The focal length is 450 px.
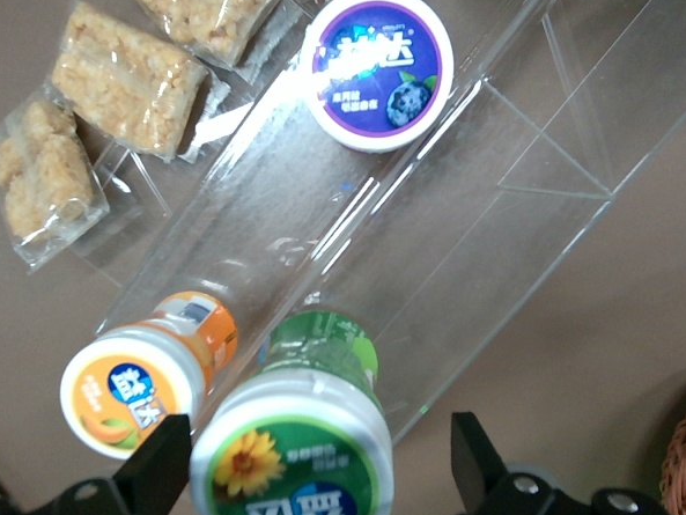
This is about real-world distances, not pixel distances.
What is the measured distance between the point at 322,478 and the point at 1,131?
13.50 inches

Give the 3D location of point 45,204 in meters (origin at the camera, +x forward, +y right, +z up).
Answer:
(0.288, -0.190, 0.034)

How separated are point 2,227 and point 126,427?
259mm

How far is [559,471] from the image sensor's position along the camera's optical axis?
36.6 centimetres

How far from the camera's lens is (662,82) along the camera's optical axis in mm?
310

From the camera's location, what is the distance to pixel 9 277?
1.172 feet

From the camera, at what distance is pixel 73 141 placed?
0.31 meters

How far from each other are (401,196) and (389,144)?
0.03 m

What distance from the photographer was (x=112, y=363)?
0.590 feet

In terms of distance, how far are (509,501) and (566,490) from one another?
0.35m

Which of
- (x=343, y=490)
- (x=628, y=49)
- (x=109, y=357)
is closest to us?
(x=343, y=490)

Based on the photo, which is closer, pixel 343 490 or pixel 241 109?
pixel 343 490

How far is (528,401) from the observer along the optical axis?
0.36 meters

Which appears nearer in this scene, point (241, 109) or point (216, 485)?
point (216, 485)

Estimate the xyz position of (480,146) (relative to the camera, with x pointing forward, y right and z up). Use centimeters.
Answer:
(18.3, 5.7, 4.6)

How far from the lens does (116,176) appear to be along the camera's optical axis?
1.107 ft

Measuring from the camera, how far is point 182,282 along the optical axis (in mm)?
350

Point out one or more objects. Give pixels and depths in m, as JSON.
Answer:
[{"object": "green gum", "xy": [293, 464], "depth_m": 0.115}]
